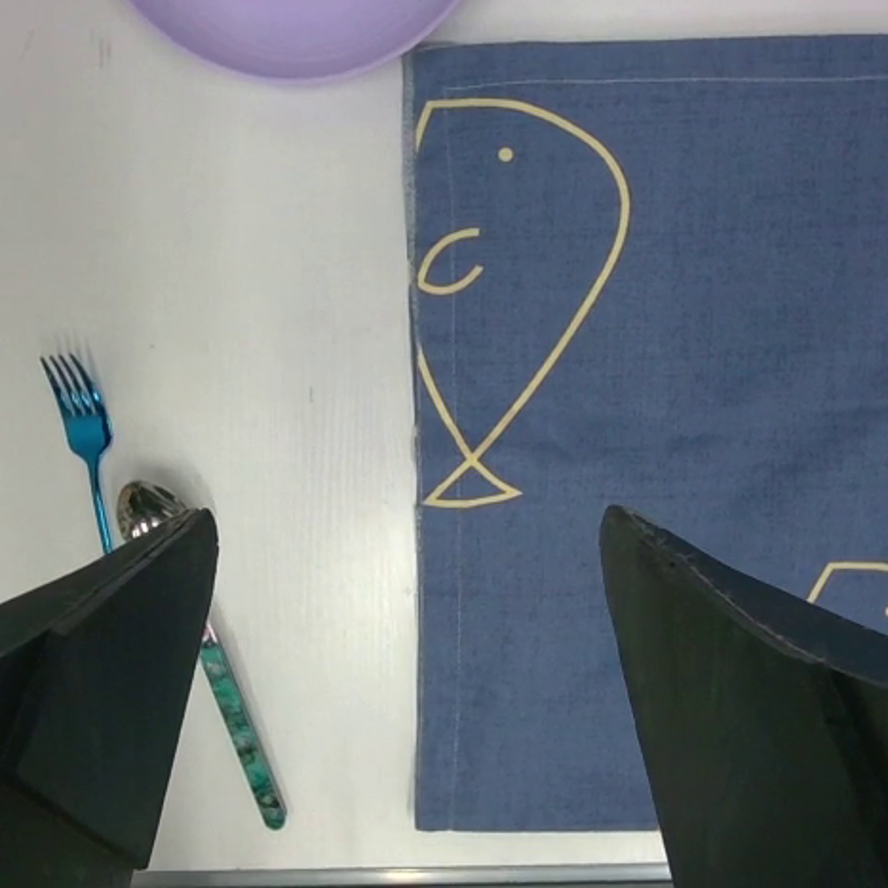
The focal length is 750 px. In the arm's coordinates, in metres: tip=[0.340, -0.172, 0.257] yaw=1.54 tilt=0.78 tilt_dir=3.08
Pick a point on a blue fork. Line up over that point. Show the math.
Blue fork: pixel (80, 404)
Spot straight below the gripper: (400, 428)
Gap right in the picture ≈ -0.167 m
Gap up in the picture ≈ 0.015 m
Picture right, in the arm's axes = (cos(yaw), sin(yaw)) = (cos(1.54), sin(1.54)) = (0.031, 1.000)
Picture up, in the arm's axes = (-sin(yaw), cos(yaw)) = (-1.000, 0.031)
Move = gap right * picture right + gap up * picture up = -0.167 * (0.031, 1.000) + 0.015 * (-1.000, 0.031) = (-0.020, -0.167) m
Goal = tip + move = (0.340, -0.172) + (-0.020, -0.167) = (0.320, -0.339) m
Length of the move = sqrt((-0.020)^2 + (-0.167)^2) = 0.168 m
Already lined up (within 0.02 m)? 0.168 >= 0.02, so no
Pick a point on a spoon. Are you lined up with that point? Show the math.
Spoon: pixel (145, 502)
Spot straight below the gripper: (400, 428)
Gap right in the picture ≈ -0.128 m
Gap up in the picture ≈ -0.035 m
Picture right, in the arm's axes = (cos(yaw), sin(yaw)) = (cos(1.54), sin(1.54)) = (0.031, 1.000)
Picture up, in the arm's axes = (-sin(yaw), cos(yaw)) = (-1.000, 0.031)
Move = gap right * picture right + gap up * picture up = -0.128 * (0.031, 1.000) + (-0.035) * (-1.000, 0.031) = (0.031, -0.129) m
Goal = tip + move = (0.340, -0.172) + (0.031, -0.129) = (0.371, -0.301) m
Length of the move = sqrt(0.031^2 + (-0.129)^2) = 0.133 m
Lined up (within 0.02 m)? 0.133 >= 0.02, so no
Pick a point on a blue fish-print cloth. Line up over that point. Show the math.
Blue fish-print cloth: pixel (706, 261)
Spot straight below the gripper: (400, 428)
Gap right in the picture ≈ 0.154 m
Gap up in the picture ≈ 0.084 m
Picture right, in the arm's axes = (cos(yaw), sin(yaw)) = (cos(1.54), sin(1.54)) = (0.031, 1.000)
Picture up, in the arm's axes = (-sin(yaw), cos(yaw)) = (-1.000, 0.031)
Move = gap right * picture right + gap up * picture up = 0.154 * (0.031, 1.000) + 0.084 * (-1.000, 0.031) = (-0.079, 0.157) m
Goal = tip + move = (0.340, -0.172) + (-0.079, 0.157) = (0.261, -0.015) m
Length of the move = sqrt((-0.079)^2 + 0.157^2) = 0.176 m
Already lined up (within 0.02 m)? 0.176 >= 0.02, so no
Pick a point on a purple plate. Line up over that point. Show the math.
Purple plate: pixel (270, 27)
Spot straight below the gripper: (400, 428)
Gap right in the picture ≈ -0.061 m
Gap up in the picture ≈ 0.198 m
Picture right, in the arm's axes = (cos(yaw), sin(yaw)) = (cos(1.54), sin(1.54)) = (0.031, 1.000)
Picture up, in the arm's axes = (-sin(yaw), cos(yaw)) = (-1.000, 0.031)
Move = gap right * picture right + gap up * picture up = -0.061 * (0.031, 1.000) + 0.198 * (-1.000, 0.031) = (-0.200, -0.055) m
Goal = tip + move = (0.340, -0.172) + (-0.200, -0.055) = (0.140, -0.227) m
Length of the move = sqrt((-0.200)^2 + (-0.055)^2) = 0.207 m
Already lined up (within 0.02 m)? 0.207 >= 0.02, so no
